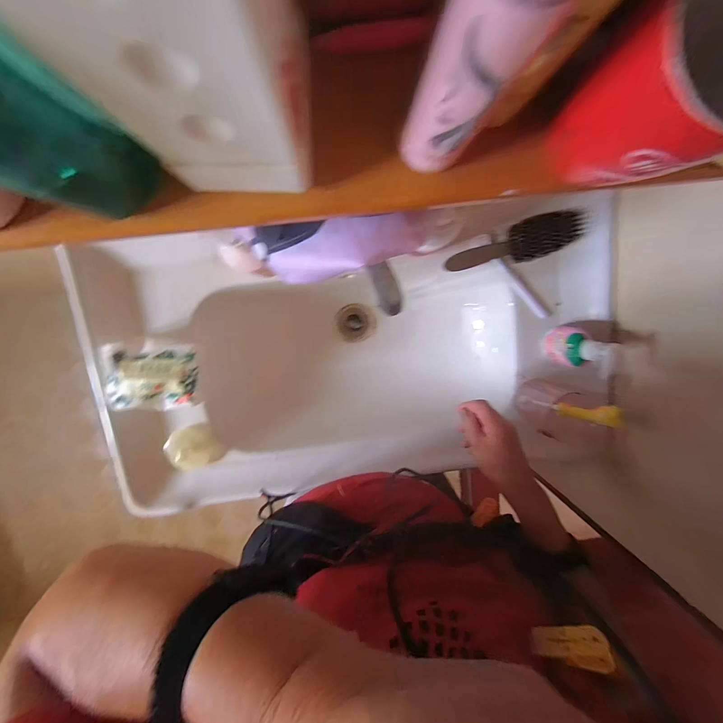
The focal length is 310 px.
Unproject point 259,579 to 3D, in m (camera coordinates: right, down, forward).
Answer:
(-0.055, 0.117, 0.166)

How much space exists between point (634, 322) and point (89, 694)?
0.69m

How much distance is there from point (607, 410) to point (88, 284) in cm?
76.0

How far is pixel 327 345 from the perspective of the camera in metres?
0.65

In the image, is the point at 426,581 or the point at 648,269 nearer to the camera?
the point at 426,581

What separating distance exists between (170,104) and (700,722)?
0.78m

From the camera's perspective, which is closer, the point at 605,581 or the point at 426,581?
the point at 426,581

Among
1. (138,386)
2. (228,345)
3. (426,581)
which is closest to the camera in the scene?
(426,581)

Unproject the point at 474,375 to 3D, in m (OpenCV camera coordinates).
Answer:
(0.213, 0.027, 0.586)

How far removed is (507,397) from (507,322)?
134 millimetres

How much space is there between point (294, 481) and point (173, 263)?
40.3 centimetres

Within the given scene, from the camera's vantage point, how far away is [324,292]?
0.65 m

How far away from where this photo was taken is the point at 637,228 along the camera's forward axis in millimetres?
457

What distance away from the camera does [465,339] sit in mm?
583

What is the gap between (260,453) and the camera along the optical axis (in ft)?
1.80

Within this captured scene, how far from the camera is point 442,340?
1.966 feet

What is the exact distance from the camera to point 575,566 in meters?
0.36

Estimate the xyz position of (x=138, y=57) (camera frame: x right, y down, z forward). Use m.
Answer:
(-0.071, -0.097, 0.098)

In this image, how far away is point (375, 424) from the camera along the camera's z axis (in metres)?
0.60

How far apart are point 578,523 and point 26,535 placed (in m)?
2.16

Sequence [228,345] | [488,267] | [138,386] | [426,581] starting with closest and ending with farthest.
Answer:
[426,581], [138,386], [488,267], [228,345]

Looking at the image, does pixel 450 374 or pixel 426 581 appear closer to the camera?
pixel 426 581

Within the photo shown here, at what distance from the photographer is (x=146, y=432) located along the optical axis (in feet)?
1.66
